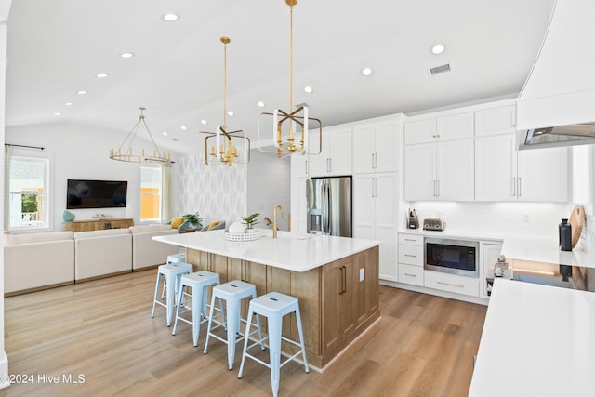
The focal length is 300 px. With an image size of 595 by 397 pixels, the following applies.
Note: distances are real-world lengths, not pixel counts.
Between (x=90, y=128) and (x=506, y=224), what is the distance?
9065 mm

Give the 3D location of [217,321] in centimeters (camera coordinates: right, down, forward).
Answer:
(-86, 132, 325)

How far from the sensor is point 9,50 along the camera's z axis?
293 cm

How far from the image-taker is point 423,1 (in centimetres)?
273

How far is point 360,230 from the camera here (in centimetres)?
478

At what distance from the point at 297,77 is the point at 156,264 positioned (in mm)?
4170

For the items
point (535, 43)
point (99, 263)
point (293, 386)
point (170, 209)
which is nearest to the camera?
point (293, 386)

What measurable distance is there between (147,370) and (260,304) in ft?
3.54

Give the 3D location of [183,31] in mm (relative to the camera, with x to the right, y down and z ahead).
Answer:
(-1201, -1765, 3189)

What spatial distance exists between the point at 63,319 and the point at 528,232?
5645 mm

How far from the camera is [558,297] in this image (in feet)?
4.58

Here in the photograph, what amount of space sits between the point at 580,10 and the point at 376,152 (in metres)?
3.84

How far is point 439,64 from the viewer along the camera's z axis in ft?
11.9

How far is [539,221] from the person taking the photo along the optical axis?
382 cm

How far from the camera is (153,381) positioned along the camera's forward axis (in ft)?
7.38

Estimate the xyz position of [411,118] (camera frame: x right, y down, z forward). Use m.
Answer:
(1.66, -1.17, 4.41)

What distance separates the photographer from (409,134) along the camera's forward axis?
4441mm

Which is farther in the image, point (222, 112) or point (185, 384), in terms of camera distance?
point (222, 112)

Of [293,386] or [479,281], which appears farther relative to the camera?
[479,281]

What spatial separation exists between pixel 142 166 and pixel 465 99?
8136 millimetres

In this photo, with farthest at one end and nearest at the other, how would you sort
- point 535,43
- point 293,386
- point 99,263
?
point 99,263
point 535,43
point 293,386

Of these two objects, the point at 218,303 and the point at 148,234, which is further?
the point at 148,234

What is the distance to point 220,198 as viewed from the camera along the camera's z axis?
8156 millimetres
